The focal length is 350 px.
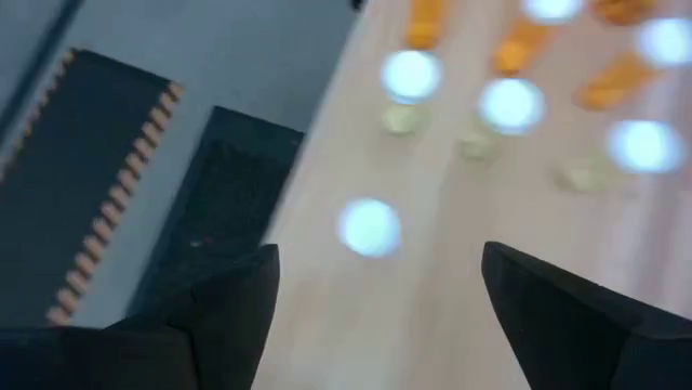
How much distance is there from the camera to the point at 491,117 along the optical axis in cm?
17.1

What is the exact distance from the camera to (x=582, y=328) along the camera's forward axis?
67mm

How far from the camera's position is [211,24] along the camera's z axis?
136.1 cm

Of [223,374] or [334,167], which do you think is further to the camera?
[334,167]

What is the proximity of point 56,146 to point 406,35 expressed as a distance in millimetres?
1554

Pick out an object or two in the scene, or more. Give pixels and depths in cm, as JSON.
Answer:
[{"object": "small pink bottle", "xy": [369, 226], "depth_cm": 16.1}]

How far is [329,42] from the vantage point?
4.300ft

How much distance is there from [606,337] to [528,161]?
0.187 metres

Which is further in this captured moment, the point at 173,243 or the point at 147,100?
the point at 147,100

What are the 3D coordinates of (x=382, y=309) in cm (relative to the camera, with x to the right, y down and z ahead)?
(2.0, 6.7, 21.4)

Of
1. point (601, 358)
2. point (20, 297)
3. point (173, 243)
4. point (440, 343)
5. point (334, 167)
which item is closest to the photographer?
point (601, 358)

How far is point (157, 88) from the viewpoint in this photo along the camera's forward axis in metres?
1.323

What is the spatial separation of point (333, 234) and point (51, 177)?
152.1 centimetres

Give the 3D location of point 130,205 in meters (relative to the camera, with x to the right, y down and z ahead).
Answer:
(-0.786, 0.024, 1.245)

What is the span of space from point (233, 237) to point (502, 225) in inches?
20.72

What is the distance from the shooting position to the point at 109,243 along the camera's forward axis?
1225 mm

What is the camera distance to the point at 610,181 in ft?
0.732

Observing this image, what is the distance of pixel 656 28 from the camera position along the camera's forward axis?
0.176 meters
